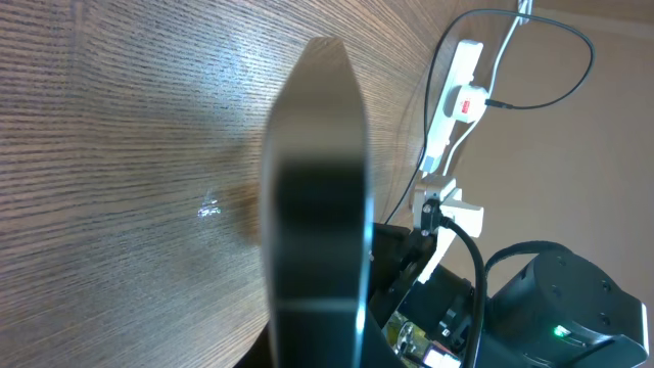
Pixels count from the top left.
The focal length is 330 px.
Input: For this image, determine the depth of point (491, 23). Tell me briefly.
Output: I'd say 560 millimeters.
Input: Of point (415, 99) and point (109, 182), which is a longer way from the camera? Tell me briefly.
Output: Point (415, 99) is the farther one.
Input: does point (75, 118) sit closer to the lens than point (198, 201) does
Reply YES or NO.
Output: YES
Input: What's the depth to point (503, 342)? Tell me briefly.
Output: I'd estimate 229 millimeters.
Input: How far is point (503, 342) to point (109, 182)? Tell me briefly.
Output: Approximately 257 millimeters.
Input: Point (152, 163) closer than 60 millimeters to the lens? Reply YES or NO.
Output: NO
